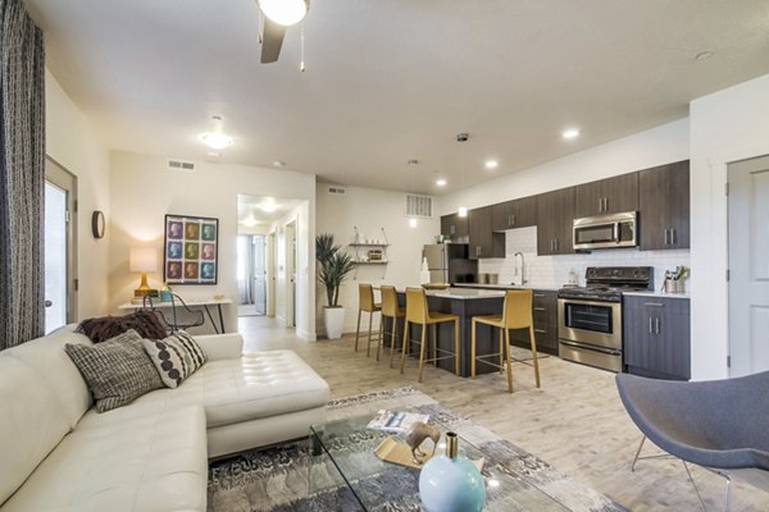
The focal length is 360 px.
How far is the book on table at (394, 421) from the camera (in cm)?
194.4
